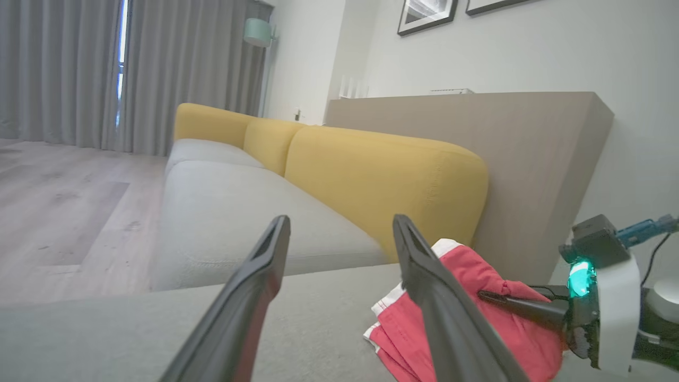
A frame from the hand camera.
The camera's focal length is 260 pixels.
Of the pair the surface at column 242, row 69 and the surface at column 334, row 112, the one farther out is the surface at column 242, row 69.
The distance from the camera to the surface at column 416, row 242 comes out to 9 cm.
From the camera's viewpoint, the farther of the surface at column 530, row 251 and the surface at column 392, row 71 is the surface at column 392, row 71.
